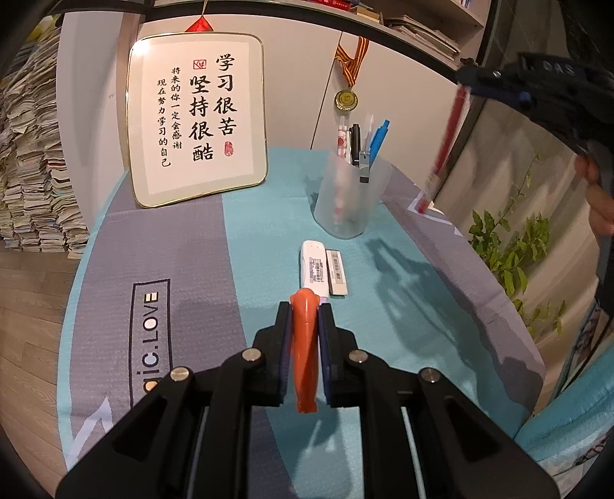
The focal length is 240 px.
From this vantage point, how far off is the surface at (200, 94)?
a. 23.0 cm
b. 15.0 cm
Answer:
a
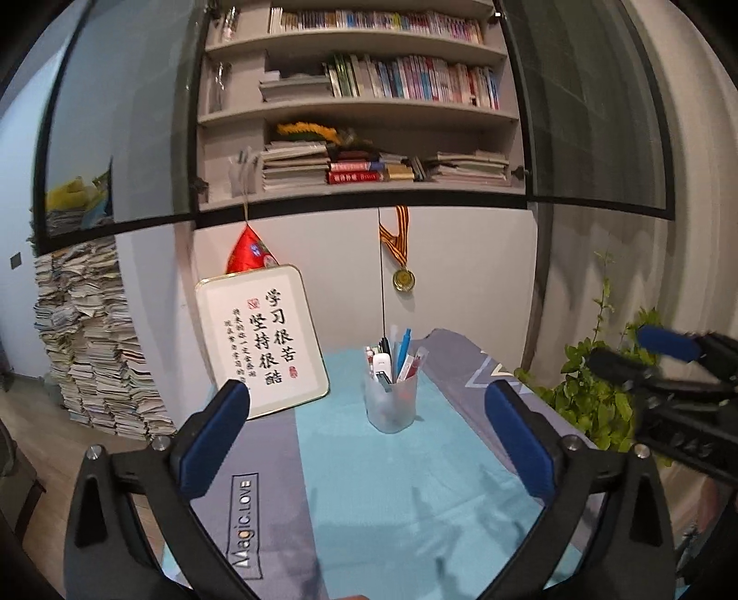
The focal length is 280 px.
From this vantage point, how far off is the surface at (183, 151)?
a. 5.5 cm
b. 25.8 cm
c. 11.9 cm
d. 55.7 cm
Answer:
d
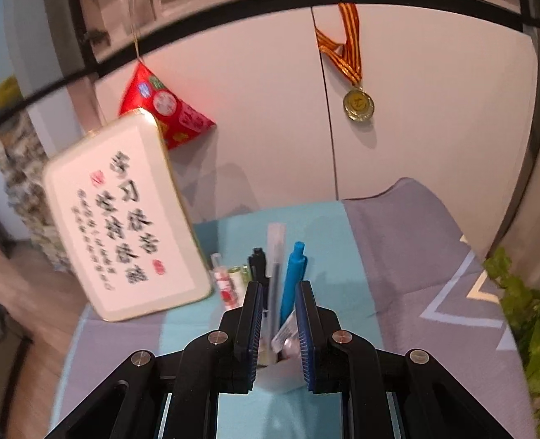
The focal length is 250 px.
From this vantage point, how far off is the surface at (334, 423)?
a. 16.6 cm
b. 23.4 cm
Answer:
a
